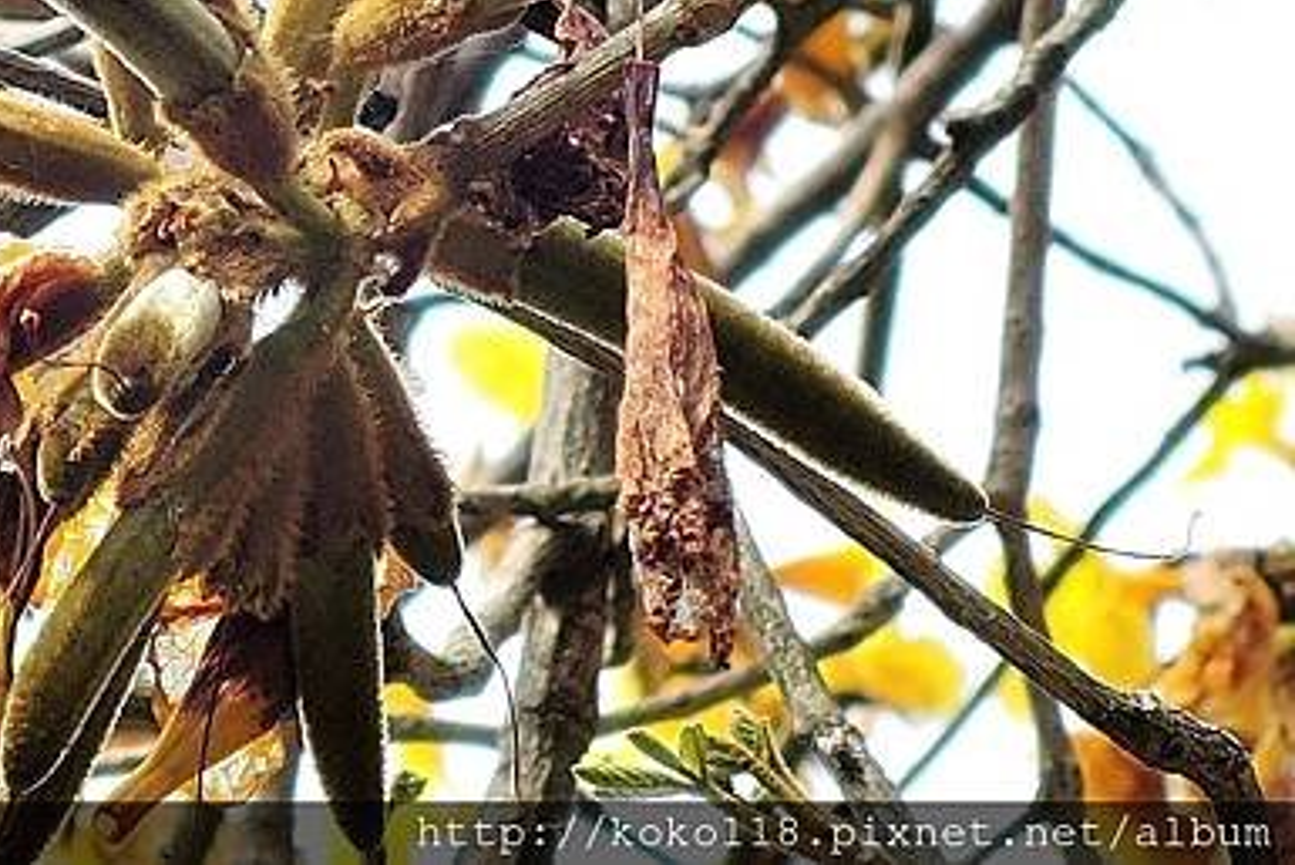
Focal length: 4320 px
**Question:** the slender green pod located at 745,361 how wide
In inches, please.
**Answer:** 0.4

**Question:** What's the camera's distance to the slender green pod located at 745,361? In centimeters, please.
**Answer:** 44.7

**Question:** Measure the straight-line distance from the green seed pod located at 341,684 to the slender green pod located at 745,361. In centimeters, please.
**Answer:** 5.6

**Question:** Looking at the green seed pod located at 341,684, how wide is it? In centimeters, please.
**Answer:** 0.9

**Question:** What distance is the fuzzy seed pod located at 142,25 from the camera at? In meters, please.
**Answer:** 0.430

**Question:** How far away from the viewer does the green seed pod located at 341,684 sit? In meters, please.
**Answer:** 0.461

